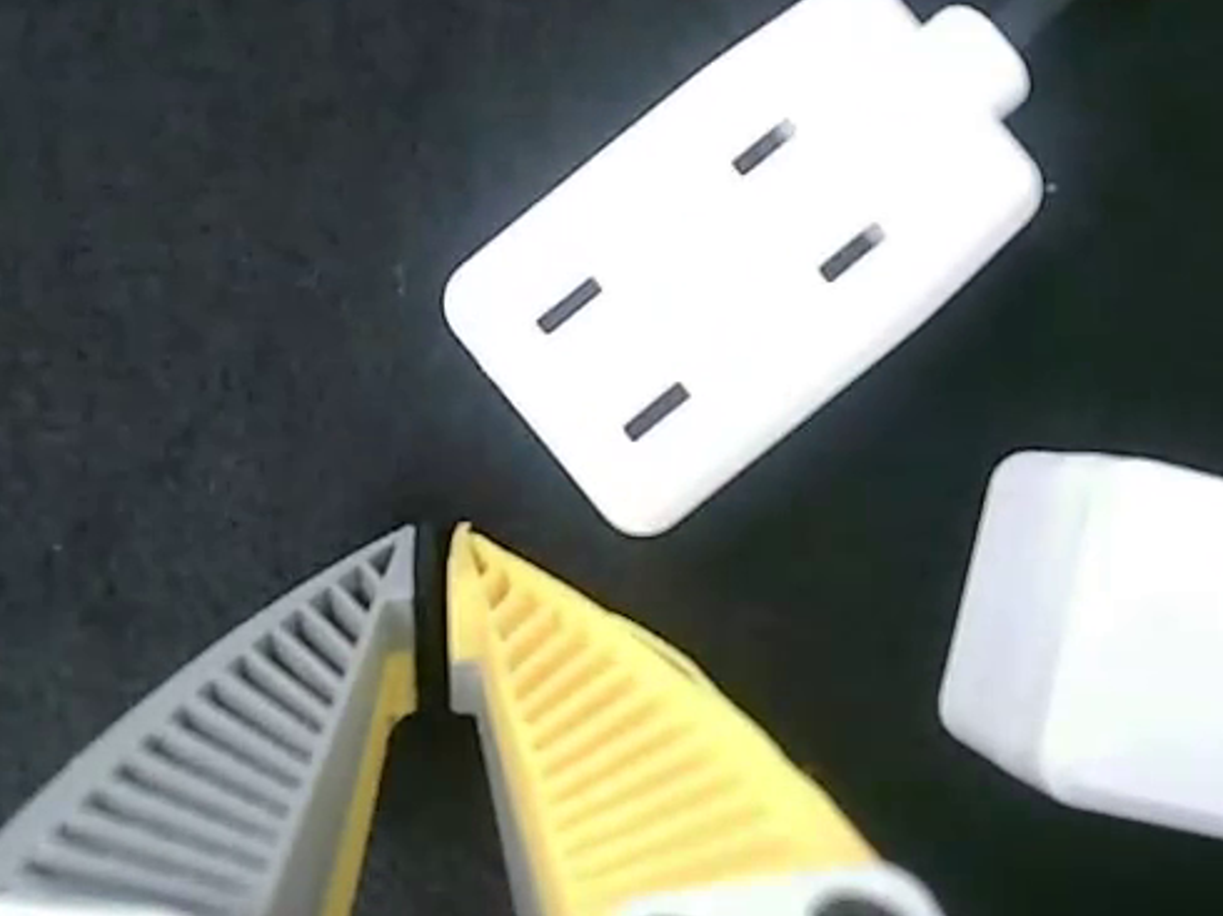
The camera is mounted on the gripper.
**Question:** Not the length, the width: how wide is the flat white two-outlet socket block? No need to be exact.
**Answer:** 1 inch

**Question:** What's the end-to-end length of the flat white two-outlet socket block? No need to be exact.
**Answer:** 2 inches

